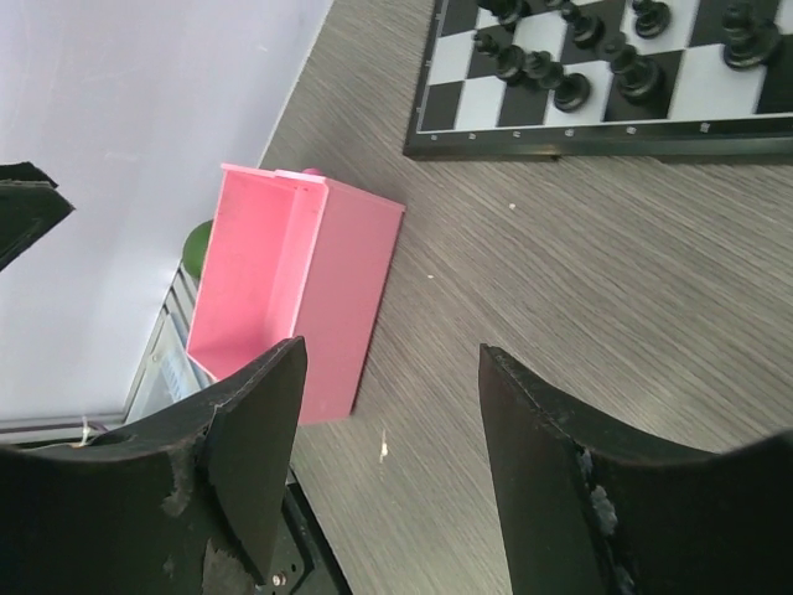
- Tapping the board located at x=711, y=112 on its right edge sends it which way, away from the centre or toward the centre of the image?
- toward the centre
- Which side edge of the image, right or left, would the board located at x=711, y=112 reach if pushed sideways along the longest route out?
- left
